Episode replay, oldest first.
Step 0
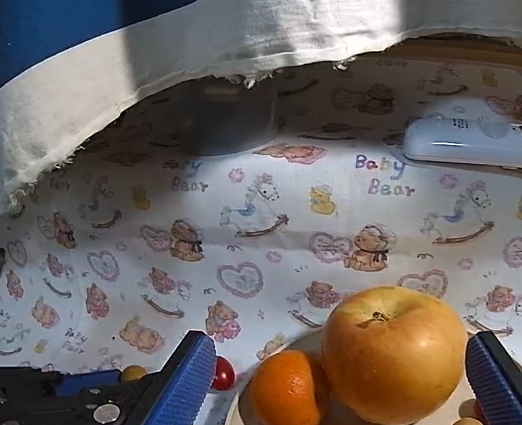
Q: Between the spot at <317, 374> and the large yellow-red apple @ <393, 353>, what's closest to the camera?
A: large yellow-red apple @ <393, 353>
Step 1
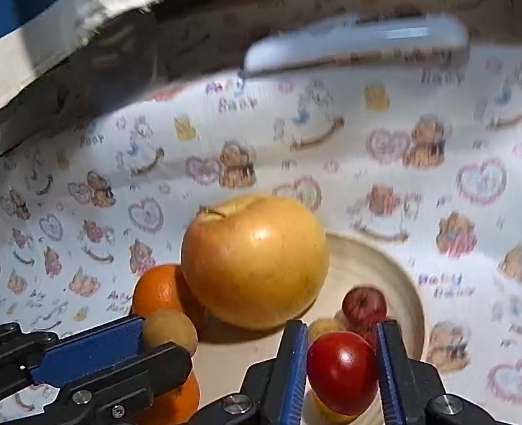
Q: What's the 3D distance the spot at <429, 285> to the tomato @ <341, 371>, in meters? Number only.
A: 0.146
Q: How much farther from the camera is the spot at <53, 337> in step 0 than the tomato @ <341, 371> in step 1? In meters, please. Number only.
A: 0.207
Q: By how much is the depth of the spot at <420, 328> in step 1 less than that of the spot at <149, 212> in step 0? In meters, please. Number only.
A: 0.096
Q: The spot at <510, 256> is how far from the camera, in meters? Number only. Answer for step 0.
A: 0.211
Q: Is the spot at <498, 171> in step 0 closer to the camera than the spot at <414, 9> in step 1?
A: Yep
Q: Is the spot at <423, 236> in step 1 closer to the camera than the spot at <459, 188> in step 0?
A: Nope
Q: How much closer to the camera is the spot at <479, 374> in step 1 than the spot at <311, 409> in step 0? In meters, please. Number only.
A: 0.029
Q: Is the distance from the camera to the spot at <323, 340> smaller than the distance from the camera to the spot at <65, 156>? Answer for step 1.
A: Yep
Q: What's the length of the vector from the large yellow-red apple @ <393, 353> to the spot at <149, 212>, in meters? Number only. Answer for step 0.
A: 0.189
